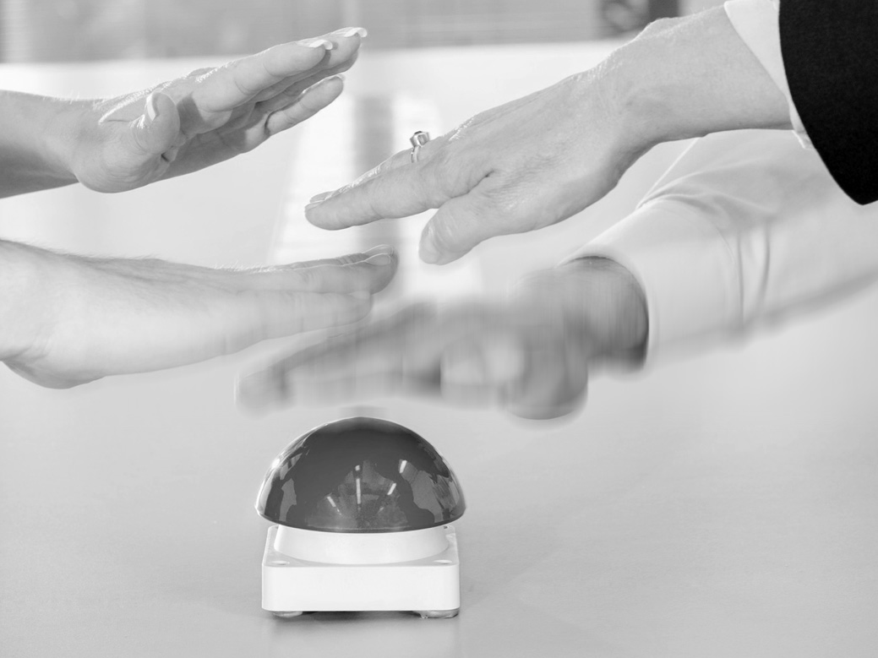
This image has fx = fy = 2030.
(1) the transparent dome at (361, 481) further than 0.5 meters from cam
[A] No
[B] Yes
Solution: B
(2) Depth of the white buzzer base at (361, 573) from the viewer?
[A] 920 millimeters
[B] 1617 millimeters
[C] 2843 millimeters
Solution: A
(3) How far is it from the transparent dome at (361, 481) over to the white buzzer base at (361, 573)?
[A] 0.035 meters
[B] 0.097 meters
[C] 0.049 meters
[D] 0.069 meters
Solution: C
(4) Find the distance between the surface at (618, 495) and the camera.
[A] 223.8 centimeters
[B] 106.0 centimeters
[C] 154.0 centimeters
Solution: B
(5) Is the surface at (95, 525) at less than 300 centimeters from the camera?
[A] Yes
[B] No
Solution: A
